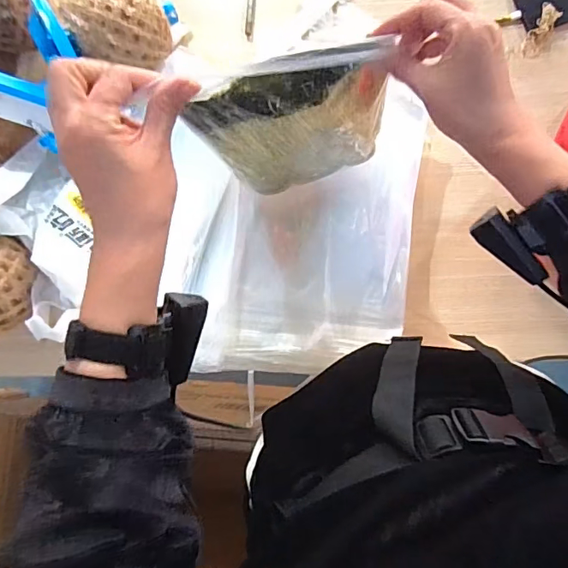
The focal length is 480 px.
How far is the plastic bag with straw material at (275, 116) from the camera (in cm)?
46.4
